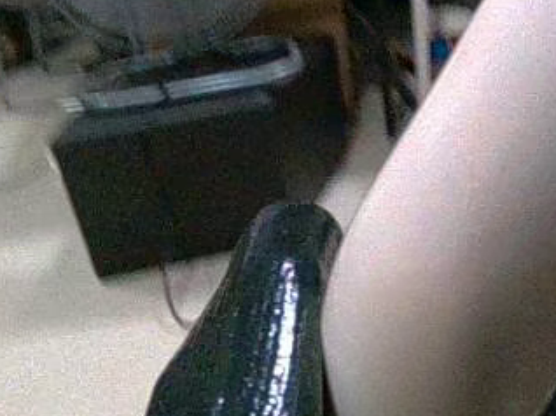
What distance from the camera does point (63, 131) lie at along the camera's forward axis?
3.701ft

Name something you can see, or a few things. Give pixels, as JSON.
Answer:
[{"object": "black bin", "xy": [191, 166]}]

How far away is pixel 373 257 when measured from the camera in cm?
6.1

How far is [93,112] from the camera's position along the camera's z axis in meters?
1.168

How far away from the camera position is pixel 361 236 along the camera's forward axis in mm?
64

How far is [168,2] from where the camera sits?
43.64 inches
